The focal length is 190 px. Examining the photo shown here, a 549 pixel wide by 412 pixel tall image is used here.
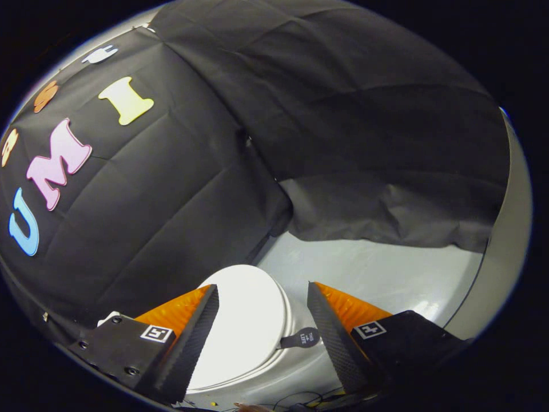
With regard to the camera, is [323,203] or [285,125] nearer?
[285,125]

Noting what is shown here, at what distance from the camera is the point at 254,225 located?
0.901 meters

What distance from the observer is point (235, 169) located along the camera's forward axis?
2.578ft

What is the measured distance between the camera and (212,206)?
0.759 meters

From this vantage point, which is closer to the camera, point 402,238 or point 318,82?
point 318,82

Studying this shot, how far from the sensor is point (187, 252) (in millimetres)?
732

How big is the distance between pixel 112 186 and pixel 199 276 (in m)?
0.605

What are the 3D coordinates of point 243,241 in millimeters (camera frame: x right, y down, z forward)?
(-150, 198, 883)

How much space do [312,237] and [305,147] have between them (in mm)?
542

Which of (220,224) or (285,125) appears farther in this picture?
(220,224)

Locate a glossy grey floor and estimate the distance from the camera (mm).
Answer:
[396, 274], 534 mm

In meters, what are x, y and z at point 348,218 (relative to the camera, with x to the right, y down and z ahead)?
(0.350, 0.063, 0.835)

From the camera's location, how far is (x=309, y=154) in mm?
701

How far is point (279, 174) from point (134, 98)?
2.557 ft

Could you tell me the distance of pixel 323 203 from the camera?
2.902 feet

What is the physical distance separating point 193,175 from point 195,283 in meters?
0.577

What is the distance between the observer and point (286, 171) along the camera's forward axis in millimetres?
841

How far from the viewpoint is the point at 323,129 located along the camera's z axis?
1.919 ft
